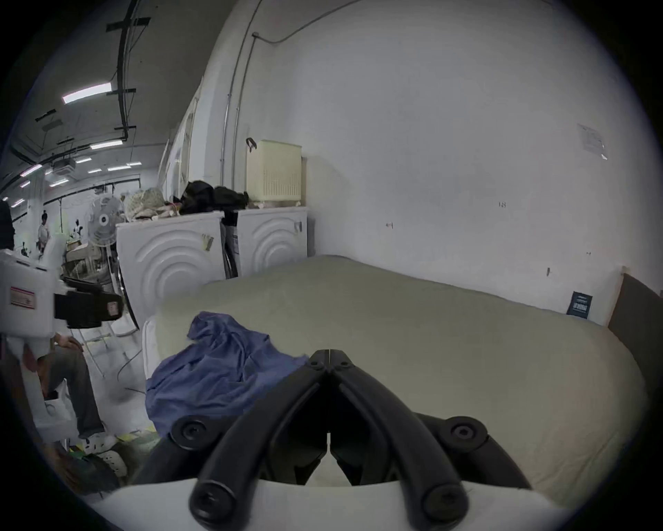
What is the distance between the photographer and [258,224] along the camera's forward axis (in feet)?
3.532

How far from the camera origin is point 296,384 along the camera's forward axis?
7.4 cm

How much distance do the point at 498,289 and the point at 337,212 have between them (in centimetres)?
113.7

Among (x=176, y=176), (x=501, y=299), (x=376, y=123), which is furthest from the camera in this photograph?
(x=176, y=176)

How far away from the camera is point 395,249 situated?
3.733 ft

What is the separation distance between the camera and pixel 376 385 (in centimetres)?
7.3

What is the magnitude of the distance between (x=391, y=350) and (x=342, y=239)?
40.01 inches

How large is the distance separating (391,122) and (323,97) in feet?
2.281

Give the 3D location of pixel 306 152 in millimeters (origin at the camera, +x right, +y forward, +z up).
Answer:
(-207, 1436, 930)

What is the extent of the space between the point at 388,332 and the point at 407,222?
73.9 cm

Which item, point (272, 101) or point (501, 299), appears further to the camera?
point (272, 101)

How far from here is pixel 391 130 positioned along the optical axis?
97.1 cm

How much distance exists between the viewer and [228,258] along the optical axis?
3.390 feet

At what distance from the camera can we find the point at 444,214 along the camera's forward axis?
0.906 m

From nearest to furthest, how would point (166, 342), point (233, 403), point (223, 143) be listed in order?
point (233, 403) < point (166, 342) < point (223, 143)

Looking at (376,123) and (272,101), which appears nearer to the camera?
(376,123)

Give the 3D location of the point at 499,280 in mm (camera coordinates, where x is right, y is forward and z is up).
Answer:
(861, 764, -75)

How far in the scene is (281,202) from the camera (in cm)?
132.7

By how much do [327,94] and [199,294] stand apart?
1.645 meters

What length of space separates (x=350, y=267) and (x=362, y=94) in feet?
3.957

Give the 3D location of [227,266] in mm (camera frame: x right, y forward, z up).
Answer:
(-590, 1008, -3)

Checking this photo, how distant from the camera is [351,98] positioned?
1.063m
